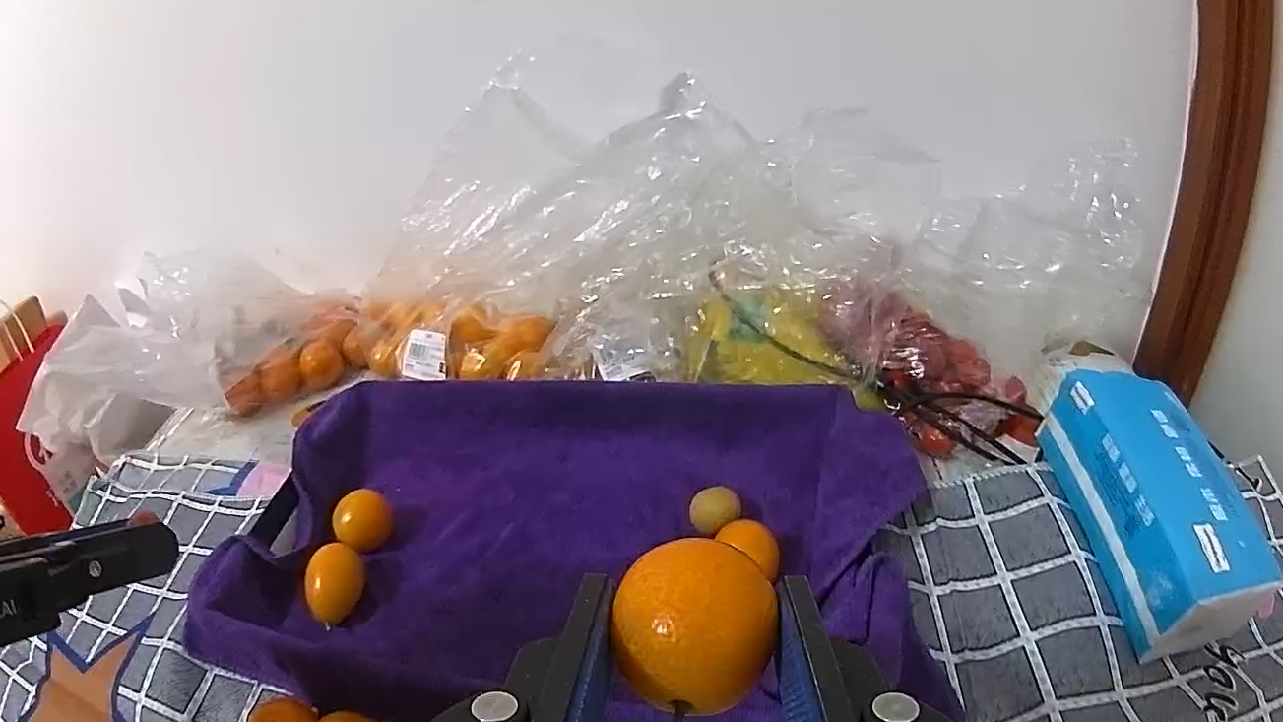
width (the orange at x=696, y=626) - 1.2in.
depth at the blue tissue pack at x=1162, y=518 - 8.4in.
